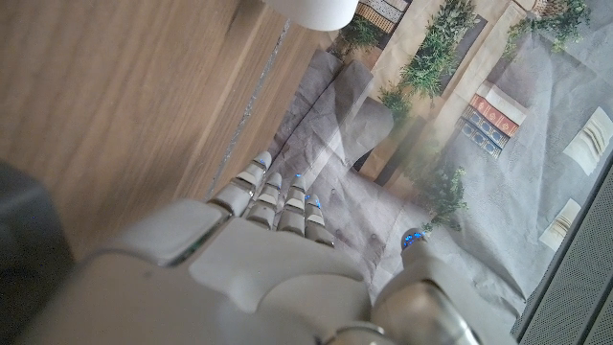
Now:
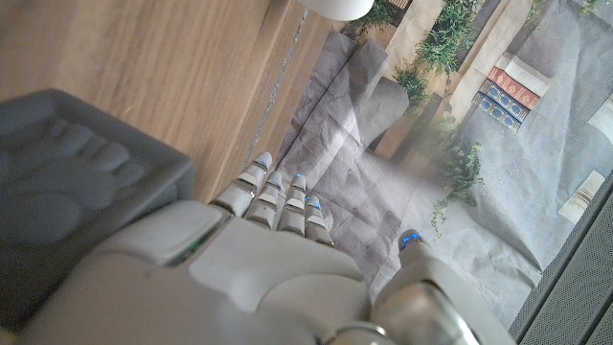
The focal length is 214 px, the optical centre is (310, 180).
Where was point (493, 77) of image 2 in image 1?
[475, 103]
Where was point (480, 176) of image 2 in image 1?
[464, 201]
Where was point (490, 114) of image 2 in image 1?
[473, 139]
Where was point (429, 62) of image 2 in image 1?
[413, 86]
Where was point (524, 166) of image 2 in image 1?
[505, 192]
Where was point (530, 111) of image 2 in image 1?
[509, 138]
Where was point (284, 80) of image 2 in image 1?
[263, 93]
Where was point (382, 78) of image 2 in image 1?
[368, 98]
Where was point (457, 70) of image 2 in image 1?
[440, 95]
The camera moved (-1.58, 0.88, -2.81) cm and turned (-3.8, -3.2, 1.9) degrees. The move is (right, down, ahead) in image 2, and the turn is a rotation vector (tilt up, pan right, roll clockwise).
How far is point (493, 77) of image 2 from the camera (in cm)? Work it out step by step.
In image 1: (475, 103)
Lens distortion: small, but non-square pixels can throw off triangulation
Depth ≈ 54.5 cm
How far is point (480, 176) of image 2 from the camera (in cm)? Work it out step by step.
In image 1: (464, 201)
Lens distortion: small
Corrected for the turn = (464, 201) rotated by (3.8, 3.2, -1.9) degrees = (483, 182)
Shift in y = 182 - 176 = 6 px, too small to triangulate
Depth ≈ 56.8 cm
